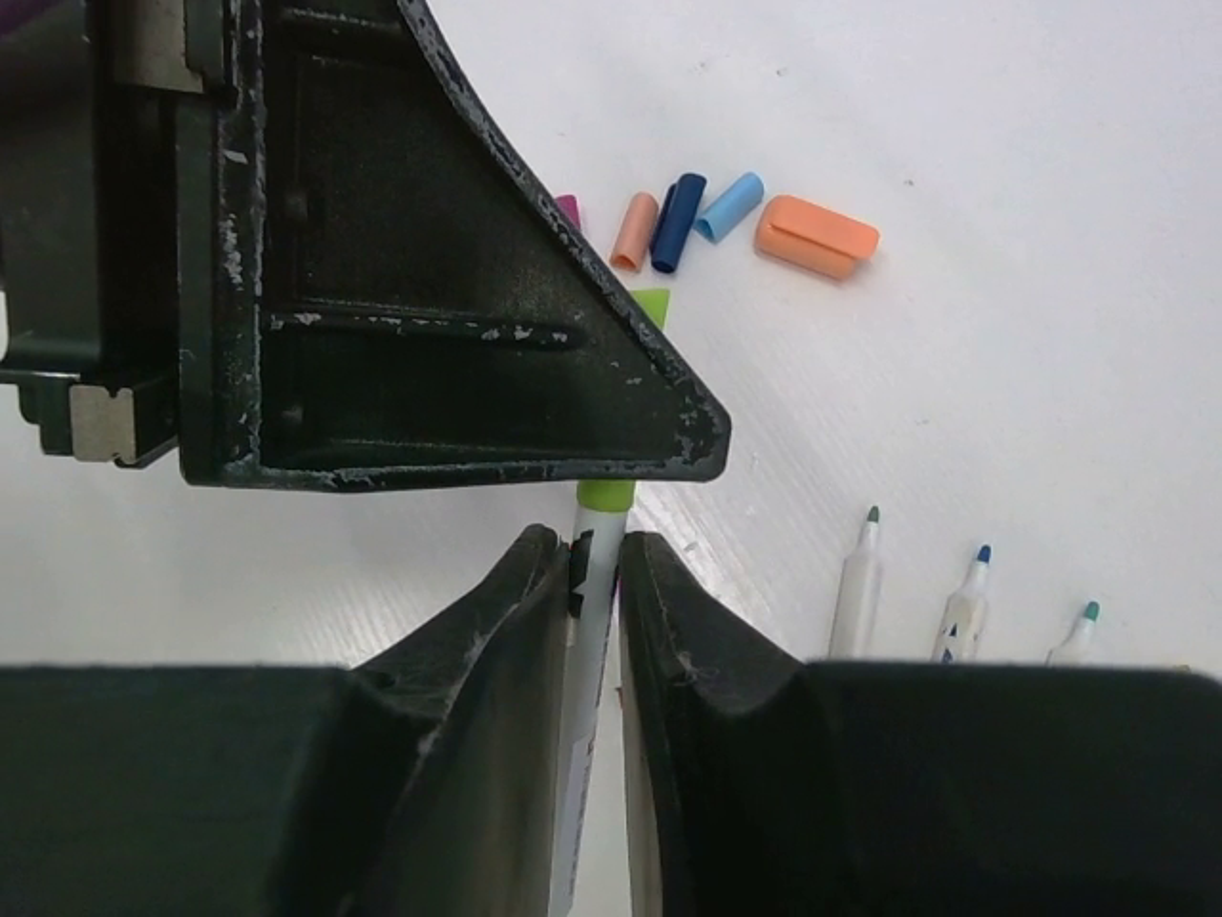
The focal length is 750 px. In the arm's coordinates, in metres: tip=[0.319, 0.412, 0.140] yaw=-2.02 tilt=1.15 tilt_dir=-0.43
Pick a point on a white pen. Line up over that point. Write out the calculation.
White pen: at (863, 564)
Spot straight below the gripper: (593, 546)
Offset right in the image: about 0.088 m
Offset up in the image: about 0.013 m (as if seen from straight overhead; perspective puts the point's pixel below the landing spot)
Image right, in the arm's axes = (cos(yaw), sin(yaw)) = (cos(-2.02), sin(-2.02)) = (-0.434, -0.901)
Image up, in the arm's axes = (-sin(yaw), cos(yaw)) = (0.901, -0.434)
Move = offset right * image right + offset up * image up = 0.088 * (-0.434, -0.901) + 0.013 * (0.901, -0.434) = (-0.026, -0.085) m
Target = tip + move = (0.319, 0.412) + (-0.026, -0.085) = (0.293, 0.327) m
Length of the move = sqrt((-0.026)^2 + (-0.085)^2) = 0.089 m
Already lined up (within 0.02 m)? 0.089 >= 0.02, so no
